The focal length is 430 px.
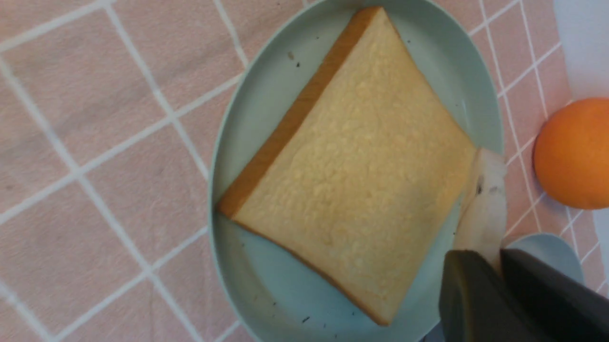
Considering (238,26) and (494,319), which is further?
(238,26)

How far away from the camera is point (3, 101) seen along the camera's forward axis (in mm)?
145

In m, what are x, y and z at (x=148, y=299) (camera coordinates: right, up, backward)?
(-0.068, -0.050, -0.178)

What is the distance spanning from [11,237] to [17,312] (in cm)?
2.7

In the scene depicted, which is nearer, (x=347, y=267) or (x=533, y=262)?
(x=533, y=262)

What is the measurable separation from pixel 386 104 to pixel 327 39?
44 millimetres

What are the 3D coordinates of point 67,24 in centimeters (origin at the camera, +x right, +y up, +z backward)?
(-8.8, 5.5, -15.4)

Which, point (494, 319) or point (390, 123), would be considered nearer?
point (494, 319)

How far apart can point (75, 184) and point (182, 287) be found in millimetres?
60

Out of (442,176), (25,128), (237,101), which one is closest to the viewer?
(25,128)

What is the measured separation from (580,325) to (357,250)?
0.131 meters

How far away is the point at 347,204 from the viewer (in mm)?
201

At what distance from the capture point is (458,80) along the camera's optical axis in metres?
0.264

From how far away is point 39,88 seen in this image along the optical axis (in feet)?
0.494

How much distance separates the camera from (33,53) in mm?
149

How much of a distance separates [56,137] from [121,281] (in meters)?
0.060

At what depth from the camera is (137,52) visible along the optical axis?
167 mm

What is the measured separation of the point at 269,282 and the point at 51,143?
0.110 metres

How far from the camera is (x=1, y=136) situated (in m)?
0.145

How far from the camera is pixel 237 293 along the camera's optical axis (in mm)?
188

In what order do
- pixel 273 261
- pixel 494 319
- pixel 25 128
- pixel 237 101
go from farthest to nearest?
pixel 273 261 > pixel 237 101 > pixel 25 128 > pixel 494 319

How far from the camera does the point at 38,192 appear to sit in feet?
0.501

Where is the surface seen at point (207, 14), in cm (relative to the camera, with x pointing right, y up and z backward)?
(-4.5, 6.9, -18.1)
